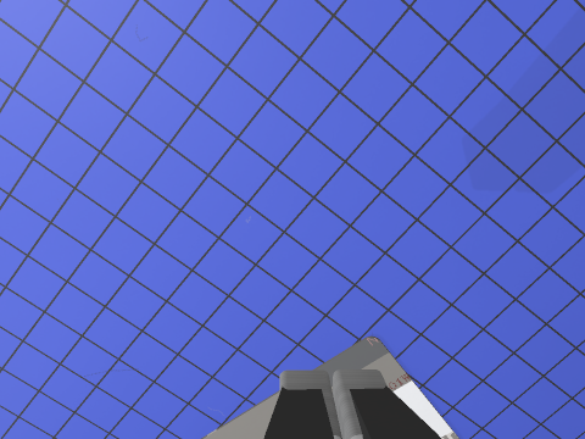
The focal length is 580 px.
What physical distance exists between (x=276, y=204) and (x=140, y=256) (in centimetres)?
4.1

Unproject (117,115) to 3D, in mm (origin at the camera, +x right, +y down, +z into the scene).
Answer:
(-44, -26, 146)

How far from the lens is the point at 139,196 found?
15.4 centimetres

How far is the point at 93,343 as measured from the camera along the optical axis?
0.171 m

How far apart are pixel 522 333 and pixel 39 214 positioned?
0.457 ft

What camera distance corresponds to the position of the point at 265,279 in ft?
0.531

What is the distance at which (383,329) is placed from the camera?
0.547 feet

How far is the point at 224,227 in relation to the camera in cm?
15.6

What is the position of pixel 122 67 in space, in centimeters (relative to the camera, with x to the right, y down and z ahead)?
(-4.2, -3.7, 14.2)

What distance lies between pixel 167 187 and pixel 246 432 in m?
0.082

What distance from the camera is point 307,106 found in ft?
0.473

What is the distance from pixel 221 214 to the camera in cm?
15.5

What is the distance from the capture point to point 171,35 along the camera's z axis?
13.9 centimetres

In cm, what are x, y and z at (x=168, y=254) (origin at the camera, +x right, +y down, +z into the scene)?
(-3.4, 1.0, 16.0)

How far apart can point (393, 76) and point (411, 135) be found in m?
0.016

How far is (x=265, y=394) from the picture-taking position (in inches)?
6.93
